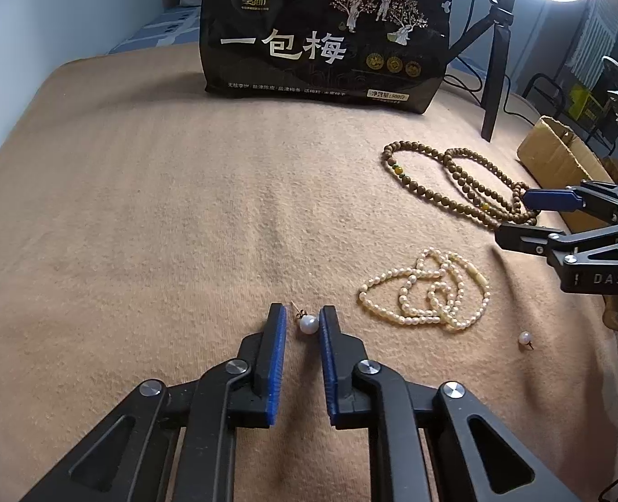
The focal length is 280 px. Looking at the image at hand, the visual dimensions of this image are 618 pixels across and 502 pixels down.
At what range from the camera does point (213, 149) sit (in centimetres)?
18.1

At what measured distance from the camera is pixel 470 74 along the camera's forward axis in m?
0.485

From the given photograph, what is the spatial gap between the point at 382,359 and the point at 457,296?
6.3 cm

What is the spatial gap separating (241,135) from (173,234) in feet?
0.318

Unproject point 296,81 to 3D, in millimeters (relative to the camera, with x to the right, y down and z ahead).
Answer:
(-11, -154, 222)

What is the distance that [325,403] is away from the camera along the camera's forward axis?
0.109m

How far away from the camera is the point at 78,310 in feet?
0.350

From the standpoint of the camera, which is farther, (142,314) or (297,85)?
(297,85)

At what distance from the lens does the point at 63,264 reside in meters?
0.116

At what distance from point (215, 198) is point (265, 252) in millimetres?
48

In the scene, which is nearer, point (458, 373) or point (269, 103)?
point (458, 373)

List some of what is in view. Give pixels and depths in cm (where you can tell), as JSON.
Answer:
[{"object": "tan cloth", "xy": [141, 229], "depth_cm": 13.8}, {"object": "white pearl stud earring", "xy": [308, 324], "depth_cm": 12.4}, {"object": "cream pearl necklace", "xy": [428, 292]}]

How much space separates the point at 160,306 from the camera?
0.389ft

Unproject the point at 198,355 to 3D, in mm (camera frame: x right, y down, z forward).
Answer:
(-48, 47, 111)

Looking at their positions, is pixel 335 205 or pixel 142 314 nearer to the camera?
pixel 142 314

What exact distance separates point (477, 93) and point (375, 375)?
51.5 centimetres

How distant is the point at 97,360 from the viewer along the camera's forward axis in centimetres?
9.7

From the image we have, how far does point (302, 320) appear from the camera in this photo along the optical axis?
12.5cm
